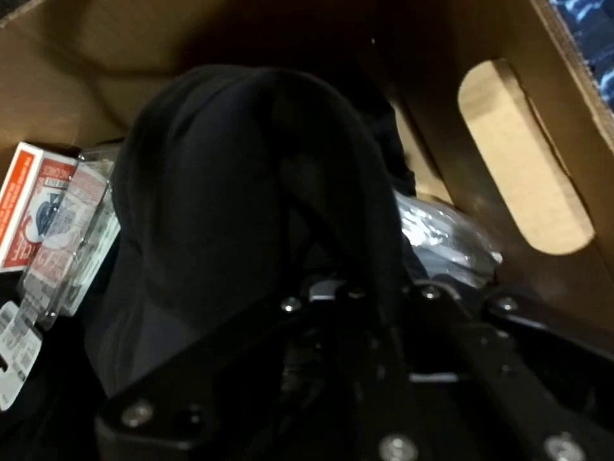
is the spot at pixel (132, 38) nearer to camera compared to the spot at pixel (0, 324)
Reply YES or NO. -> YES
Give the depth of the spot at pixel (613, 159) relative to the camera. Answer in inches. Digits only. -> 7.5
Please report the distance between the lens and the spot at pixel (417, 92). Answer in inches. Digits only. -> 15.4
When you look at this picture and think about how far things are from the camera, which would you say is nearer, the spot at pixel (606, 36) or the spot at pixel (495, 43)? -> spot at pixel (495, 43)
